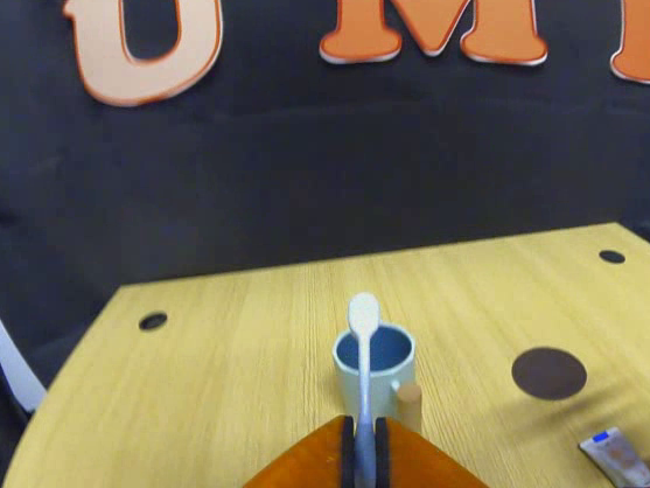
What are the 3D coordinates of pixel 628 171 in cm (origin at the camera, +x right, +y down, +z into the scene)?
(63.5, -19.0, 58.6)

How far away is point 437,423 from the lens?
1.069ft

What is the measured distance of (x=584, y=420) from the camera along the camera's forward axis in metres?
0.275

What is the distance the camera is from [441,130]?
1.848ft

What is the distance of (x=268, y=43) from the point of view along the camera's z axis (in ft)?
1.590

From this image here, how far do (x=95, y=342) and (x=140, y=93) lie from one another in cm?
47.6

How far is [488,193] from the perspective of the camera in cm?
62.4

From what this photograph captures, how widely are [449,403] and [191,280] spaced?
543 mm

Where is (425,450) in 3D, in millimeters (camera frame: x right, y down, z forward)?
(33, 81, 108)

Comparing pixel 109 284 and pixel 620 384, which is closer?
pixel 620 384

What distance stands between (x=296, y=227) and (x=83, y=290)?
469mm

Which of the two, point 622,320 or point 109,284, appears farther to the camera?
point 109,284

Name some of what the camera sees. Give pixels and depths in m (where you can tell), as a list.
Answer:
- coaster [549, 373]: 0.351 m
- toothpaste [619, 458]: 0.209 m
- white toothbrush [363, 348]

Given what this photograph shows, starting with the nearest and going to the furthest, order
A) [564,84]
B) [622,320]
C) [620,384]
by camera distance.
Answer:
1. [620,384]
2. [622,320]
3. [564,84]

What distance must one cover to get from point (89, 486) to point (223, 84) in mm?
639

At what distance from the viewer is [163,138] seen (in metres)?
0.554

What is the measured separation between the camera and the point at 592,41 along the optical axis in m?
0.446

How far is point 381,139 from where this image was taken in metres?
0.572
